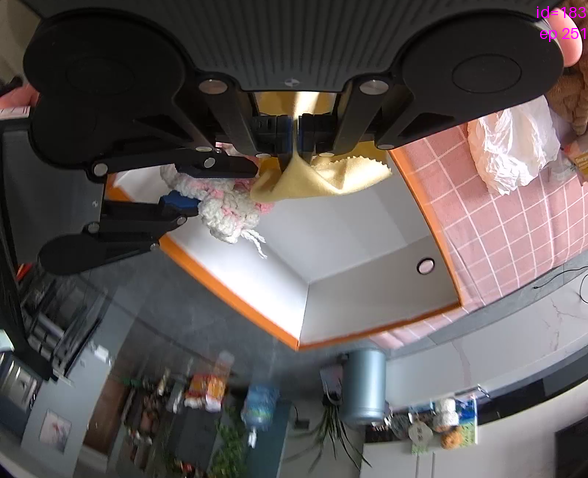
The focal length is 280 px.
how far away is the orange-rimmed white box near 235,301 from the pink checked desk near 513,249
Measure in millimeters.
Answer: I'd say 380 mm.
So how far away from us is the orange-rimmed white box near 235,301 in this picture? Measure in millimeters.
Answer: About 280 mm.
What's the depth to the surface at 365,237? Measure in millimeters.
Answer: The surface at 365,237 sits about 329 mm away.
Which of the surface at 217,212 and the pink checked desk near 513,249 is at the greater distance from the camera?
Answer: The pink checked desk near 513,249, by depth.
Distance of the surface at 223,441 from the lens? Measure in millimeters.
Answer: Roughly 1868 mm.
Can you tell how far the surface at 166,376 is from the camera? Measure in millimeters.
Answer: Roughly 2764 mm.
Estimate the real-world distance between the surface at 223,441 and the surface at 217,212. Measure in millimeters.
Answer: About 2602 mm apart.
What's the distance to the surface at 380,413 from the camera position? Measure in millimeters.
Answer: That's 1122 mm.
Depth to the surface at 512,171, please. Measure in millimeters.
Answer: Around 208 mm.
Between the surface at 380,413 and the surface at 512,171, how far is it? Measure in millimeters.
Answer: Around 1359 mm.
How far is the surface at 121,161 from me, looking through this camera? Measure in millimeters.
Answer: Roughly 97 mm.
